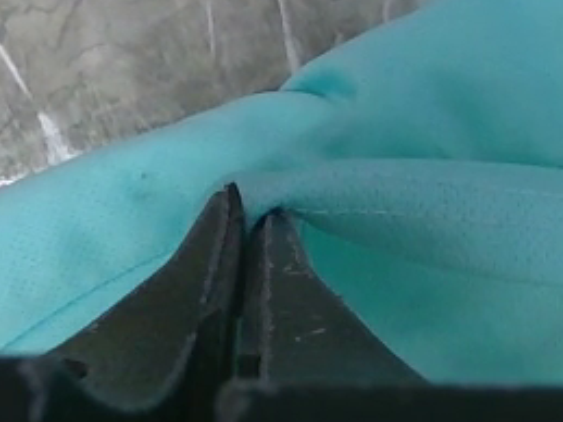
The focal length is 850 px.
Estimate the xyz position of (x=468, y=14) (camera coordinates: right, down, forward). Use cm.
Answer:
(4.4, -4.7, 19.9)

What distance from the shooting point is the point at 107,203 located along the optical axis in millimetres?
190

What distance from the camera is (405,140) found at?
0.650 feet

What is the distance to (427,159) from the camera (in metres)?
0.180

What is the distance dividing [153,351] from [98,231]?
111mm

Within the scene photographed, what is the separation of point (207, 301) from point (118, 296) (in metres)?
0.100

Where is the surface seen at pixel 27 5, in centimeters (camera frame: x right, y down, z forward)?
(-6.3, -5.1, 20.6)

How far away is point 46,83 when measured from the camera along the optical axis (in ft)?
0.684

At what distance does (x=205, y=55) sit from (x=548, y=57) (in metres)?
0.084

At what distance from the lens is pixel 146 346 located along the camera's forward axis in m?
0.085

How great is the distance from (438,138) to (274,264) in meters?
0.099

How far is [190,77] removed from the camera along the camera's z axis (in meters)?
0.211

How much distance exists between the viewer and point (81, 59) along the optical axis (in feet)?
0.684

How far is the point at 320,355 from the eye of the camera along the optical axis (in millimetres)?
83

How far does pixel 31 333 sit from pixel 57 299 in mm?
10

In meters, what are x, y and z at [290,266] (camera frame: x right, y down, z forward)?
(0.001, 0.007, 0.110)

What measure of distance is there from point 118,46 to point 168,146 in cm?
3.5

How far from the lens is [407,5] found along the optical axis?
8.36 inches
